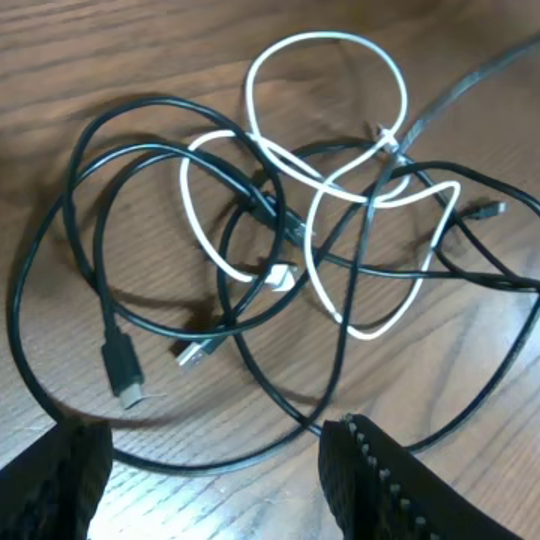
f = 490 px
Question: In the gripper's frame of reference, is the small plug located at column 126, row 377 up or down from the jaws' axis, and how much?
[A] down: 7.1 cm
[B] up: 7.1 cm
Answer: [A] down: 7.1 cm

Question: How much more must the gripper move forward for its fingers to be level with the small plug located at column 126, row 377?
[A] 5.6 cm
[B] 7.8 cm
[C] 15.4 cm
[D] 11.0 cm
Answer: [D] 11.0 cm

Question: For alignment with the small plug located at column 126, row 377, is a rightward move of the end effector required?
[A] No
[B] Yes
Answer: [A] No

